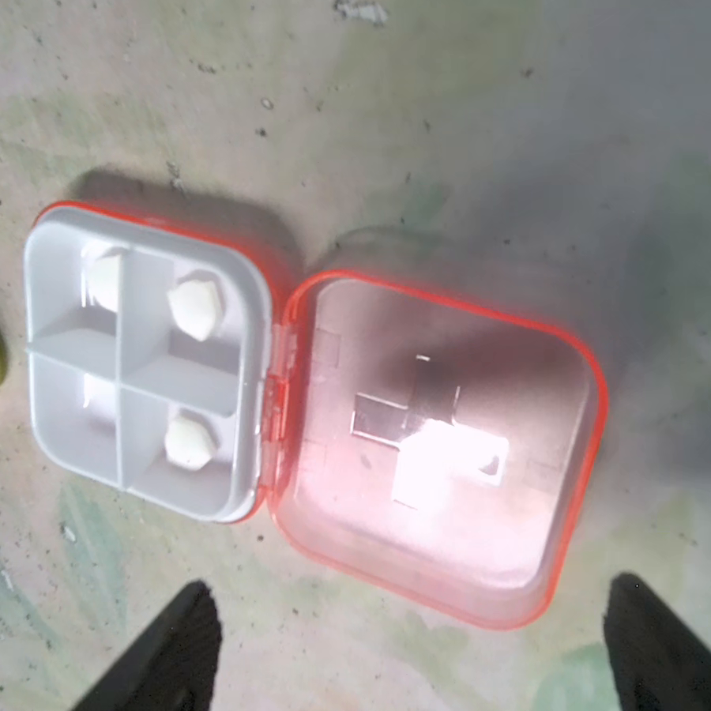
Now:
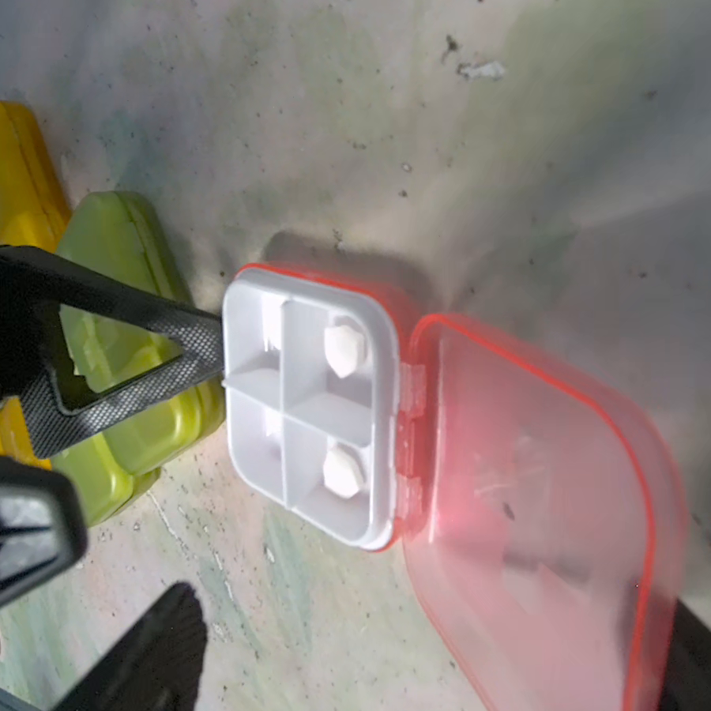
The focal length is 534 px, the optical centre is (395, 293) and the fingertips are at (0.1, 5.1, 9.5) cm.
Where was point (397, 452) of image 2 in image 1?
[264, 418]
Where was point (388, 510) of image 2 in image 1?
[251, 479]
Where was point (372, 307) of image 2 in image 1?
[239, 263]
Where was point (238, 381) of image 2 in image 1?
[46, 345]
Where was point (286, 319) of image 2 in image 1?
[124, 273]
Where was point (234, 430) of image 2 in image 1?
[38, 402]
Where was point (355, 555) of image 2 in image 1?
[190, 523]
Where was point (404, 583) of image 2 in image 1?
[246, 541]
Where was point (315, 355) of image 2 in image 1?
[158, 313]
